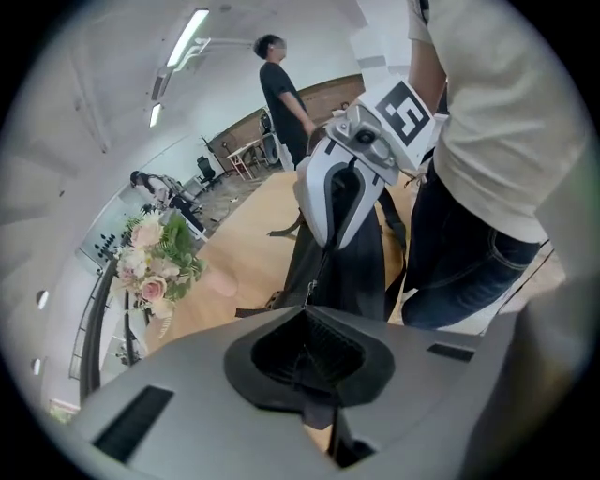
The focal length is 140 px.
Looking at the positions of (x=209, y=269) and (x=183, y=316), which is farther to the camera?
(x=183, y=316)

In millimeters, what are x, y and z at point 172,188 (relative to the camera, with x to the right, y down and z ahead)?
(-2158, -848, 1844)

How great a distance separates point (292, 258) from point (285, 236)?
106 millimetres

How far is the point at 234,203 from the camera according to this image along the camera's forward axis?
273.4 centimetres

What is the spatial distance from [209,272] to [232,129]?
14.542 ft

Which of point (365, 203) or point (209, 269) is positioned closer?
point (365, 203)

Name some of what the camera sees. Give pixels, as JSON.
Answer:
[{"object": "person", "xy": [286, 94]}]

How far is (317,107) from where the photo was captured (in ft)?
7.084

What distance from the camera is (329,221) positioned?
0.461 ft

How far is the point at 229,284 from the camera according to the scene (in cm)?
37.3

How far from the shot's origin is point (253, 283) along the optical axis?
0.394m

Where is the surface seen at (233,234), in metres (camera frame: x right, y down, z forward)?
(-0.293, -0.017, 0.590)

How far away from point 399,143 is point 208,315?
572 mm

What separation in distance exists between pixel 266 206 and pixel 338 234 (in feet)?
1.824

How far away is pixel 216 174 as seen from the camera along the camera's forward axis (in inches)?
170.54

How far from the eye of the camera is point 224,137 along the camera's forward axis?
331.6cm

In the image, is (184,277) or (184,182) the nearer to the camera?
(184,277)

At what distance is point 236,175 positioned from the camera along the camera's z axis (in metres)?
4.058
